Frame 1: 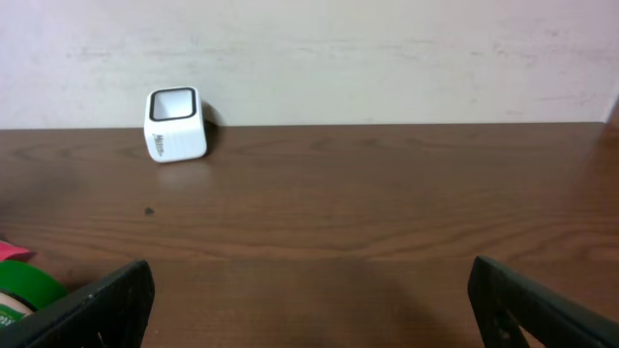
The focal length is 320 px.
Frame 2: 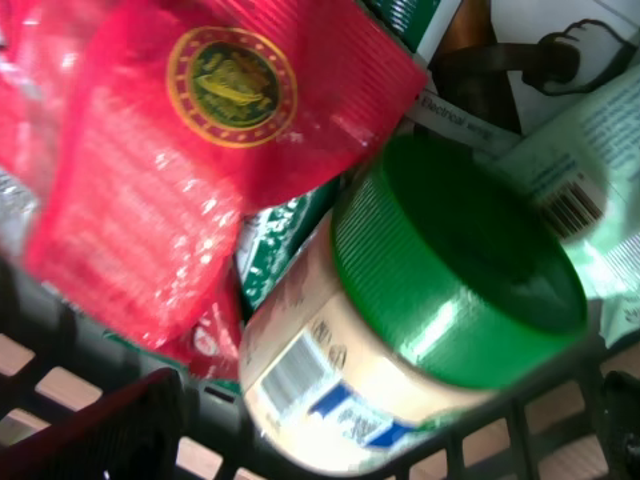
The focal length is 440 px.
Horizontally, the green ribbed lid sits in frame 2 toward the right.
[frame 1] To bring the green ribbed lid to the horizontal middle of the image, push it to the right.
